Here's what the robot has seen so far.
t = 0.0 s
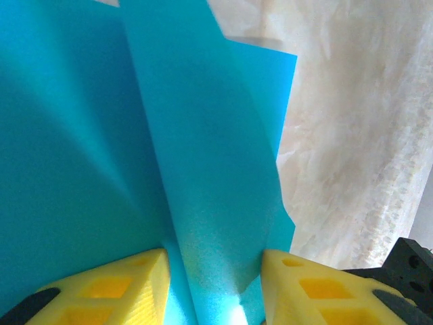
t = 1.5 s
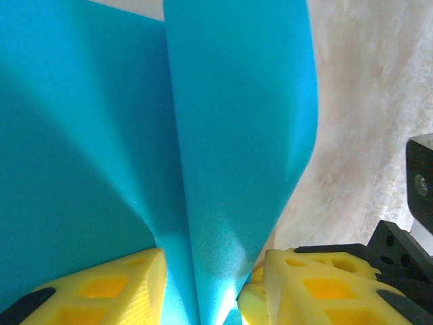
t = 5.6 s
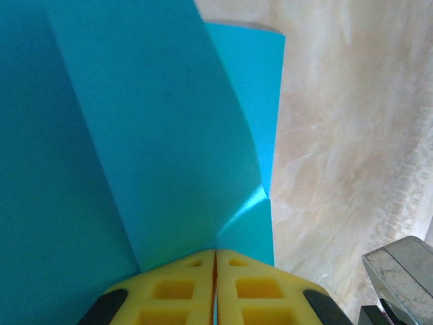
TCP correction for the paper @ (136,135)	left: 1.8cm and up: 5.1cm
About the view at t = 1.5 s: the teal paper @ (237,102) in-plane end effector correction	right: 0.6cm and up: 5.4cm
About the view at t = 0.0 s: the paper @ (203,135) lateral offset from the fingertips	left: 0.3cm
